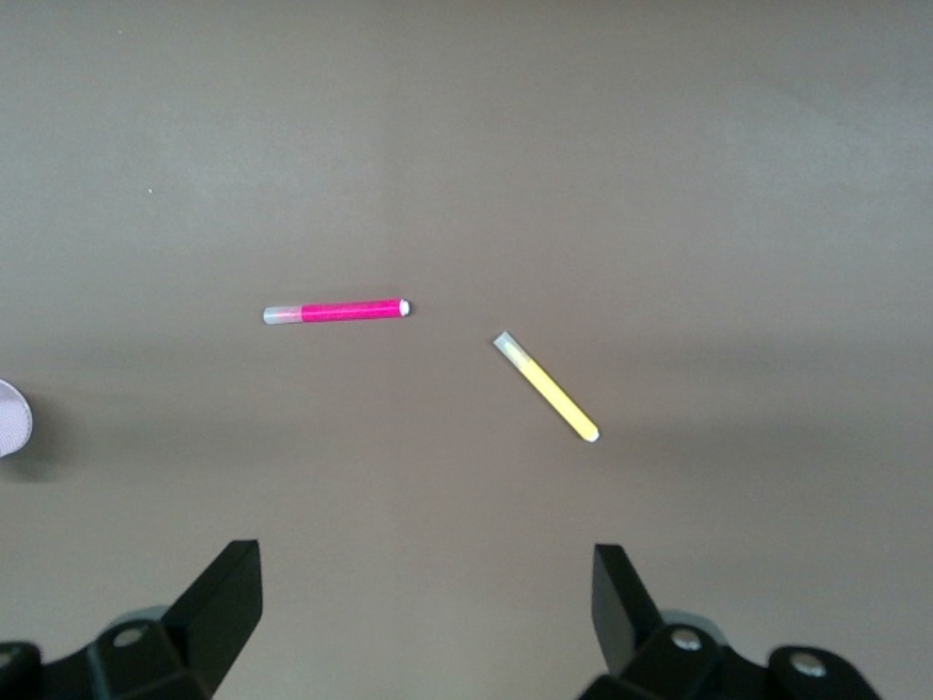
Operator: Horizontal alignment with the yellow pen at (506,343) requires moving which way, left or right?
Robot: Right.
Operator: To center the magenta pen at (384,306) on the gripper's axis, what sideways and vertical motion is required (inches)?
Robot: Left: 2.5 in, up: 2.4 in.
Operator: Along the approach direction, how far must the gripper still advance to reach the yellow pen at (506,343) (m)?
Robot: About 0.358 m.
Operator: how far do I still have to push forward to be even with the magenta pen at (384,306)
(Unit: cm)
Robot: About 36.0 cm.
